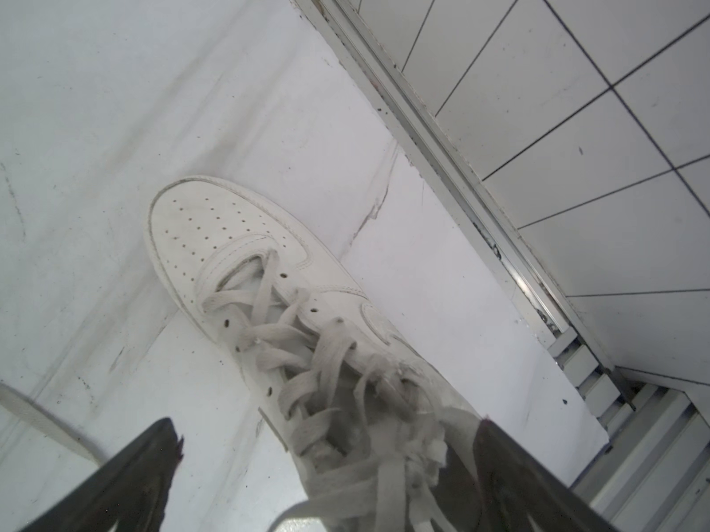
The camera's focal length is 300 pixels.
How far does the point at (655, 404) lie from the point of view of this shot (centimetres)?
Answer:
27.8
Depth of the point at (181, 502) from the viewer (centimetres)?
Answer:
18.5
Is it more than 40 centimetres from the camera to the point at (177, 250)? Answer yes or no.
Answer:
no
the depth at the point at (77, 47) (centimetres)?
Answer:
22.3
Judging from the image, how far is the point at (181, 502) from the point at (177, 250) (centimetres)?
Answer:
15.5
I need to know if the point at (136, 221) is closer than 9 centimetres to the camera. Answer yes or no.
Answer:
no
